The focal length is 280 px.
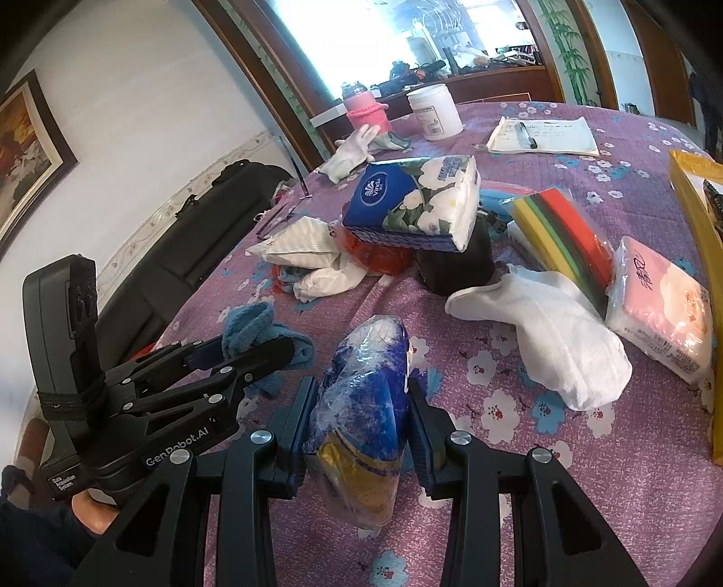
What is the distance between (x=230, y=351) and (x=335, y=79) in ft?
5.698

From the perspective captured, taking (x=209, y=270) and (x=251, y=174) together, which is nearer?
(x=209, y=270)

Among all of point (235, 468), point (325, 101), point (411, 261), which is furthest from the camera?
point (325, 101)

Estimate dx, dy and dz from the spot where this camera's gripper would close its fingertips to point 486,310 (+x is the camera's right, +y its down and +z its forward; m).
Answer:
(0.065, -0.037, 0.001)

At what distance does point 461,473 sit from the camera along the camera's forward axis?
0.064m

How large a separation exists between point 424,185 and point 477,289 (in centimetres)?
6.6

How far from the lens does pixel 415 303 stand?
0.633 ft

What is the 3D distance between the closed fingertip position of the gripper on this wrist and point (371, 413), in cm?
4.9

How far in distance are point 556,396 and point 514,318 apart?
0.159 ft

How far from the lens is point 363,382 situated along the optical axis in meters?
0.087

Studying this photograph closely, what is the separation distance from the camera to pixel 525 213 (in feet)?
0.439

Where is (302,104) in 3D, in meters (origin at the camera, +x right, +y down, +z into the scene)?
(-0.294, -1.143, 1.194)

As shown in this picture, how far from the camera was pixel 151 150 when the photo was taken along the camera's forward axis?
0.992 meters

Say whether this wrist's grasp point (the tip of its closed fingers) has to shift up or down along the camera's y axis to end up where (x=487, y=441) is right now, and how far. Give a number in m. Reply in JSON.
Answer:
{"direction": "down", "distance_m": 0.025}

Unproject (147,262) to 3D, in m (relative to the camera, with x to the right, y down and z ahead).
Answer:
(-0.972, -0.229, 1.014)

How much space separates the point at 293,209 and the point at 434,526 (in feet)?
1.678

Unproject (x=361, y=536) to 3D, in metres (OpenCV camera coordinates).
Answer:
(0.003, 0.109, 0.102)

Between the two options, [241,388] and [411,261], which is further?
[411,261]

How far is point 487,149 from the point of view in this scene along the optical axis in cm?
31.7

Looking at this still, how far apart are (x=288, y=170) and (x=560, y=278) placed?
1897 millimetres

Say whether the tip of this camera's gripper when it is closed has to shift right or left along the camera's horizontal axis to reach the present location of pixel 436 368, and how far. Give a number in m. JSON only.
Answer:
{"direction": "right", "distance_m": 0.045}

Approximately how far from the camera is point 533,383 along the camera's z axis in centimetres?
11.8

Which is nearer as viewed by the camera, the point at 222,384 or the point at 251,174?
the point at 222,384

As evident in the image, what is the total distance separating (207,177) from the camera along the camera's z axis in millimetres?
1298

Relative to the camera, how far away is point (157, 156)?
3.384 ft

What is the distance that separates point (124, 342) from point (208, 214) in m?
0.744

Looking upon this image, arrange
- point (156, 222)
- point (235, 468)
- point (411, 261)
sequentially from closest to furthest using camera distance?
point (235, 468) < point (411, 261) < point (156, 222)
